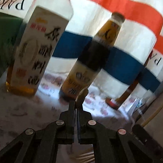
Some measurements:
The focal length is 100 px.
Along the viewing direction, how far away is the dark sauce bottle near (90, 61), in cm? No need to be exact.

20 centimeters.

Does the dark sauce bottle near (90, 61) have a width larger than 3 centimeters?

Yes.

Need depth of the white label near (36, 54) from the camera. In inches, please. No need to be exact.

6 inches.

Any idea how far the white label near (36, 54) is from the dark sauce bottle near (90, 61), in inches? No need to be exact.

4 inches.

